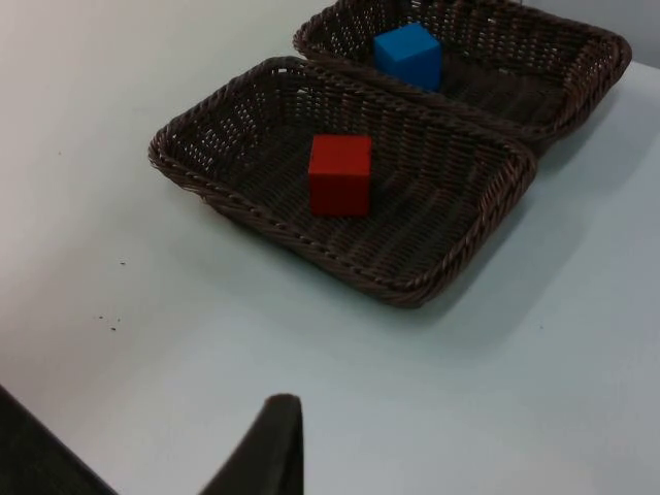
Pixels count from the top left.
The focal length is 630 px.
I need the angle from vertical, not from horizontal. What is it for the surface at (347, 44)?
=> 21 degrees
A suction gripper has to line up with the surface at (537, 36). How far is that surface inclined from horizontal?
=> 73 degrees
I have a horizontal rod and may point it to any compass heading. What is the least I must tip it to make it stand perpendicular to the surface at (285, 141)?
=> 90 degrees
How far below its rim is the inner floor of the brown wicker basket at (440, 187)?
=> 52 millimetres
